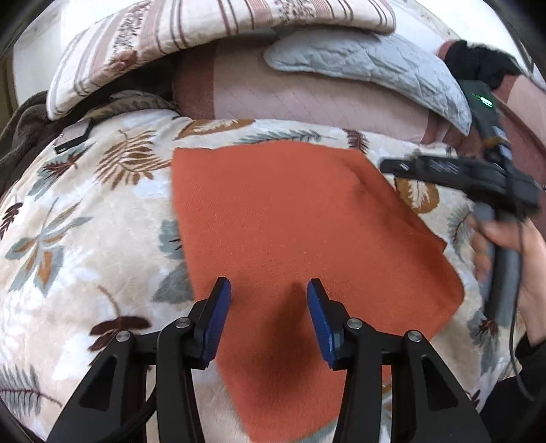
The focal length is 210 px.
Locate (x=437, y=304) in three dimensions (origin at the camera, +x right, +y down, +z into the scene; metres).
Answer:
(0.154, 0.070, 0.136)

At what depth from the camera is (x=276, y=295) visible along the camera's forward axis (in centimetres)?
13.8

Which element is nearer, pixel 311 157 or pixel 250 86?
pixel 311 157

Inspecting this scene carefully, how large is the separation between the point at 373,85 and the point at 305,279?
19.99 inches

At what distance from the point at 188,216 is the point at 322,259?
115 mm

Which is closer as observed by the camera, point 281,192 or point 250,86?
point 281,192

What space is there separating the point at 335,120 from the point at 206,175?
0.39 m

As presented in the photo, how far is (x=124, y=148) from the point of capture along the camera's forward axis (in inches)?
10.49

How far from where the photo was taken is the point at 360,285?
5.76 inches

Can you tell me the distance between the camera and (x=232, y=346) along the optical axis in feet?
0.39

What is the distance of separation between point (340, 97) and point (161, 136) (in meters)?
0.40

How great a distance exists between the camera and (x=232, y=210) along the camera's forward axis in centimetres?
17.5

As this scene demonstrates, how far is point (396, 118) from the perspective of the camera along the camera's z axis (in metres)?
0.45

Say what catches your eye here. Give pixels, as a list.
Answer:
- striped pillow (205, 37)

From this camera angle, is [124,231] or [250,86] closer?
[124,231]

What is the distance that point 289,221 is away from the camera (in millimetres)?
173

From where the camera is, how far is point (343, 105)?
418 millimetres

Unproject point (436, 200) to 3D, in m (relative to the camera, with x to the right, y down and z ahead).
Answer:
(0.318, -0.052, 0.303)
